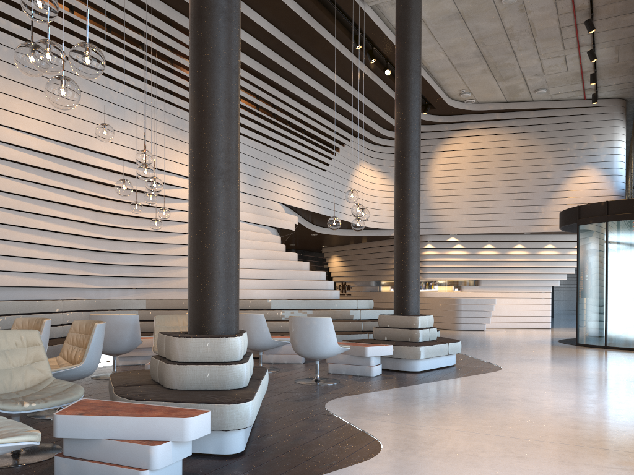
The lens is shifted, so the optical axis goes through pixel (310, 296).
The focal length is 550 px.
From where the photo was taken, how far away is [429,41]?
11.1 m

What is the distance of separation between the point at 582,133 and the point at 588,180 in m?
1.25

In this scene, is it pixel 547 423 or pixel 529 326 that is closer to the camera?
pixel 547 423

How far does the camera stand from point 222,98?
3897mm

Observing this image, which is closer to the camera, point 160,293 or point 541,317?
point 160,293

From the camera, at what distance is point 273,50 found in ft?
33.7

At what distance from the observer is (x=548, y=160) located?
48.0 ft

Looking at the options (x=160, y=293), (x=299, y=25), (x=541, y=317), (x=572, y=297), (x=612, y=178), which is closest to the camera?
(x=160, y=293)

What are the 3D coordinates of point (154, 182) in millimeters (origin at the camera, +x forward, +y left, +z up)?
(5228, 1496, 1096)

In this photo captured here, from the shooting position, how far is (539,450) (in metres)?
3.53

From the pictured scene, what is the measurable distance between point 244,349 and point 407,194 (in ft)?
14.6

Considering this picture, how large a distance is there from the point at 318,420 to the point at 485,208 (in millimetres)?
12194

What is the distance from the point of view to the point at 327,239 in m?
17.1

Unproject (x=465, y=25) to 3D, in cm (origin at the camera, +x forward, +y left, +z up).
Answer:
(1041, -296, 517)

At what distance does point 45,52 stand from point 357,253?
16.1 meters

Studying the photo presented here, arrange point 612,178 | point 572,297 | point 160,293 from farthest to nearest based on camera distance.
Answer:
point 572,297, point 612,178, point 160,293

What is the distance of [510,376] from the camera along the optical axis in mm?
6686

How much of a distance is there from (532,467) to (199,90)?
3.31 m

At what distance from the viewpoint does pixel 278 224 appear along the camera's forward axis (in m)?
11.0

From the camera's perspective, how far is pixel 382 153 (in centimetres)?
1562

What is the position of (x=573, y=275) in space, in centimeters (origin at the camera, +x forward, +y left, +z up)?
(2960, -1426, 114)

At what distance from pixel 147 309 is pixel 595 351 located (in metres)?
7.82

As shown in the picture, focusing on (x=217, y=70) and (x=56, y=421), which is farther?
(x=217, y=70)
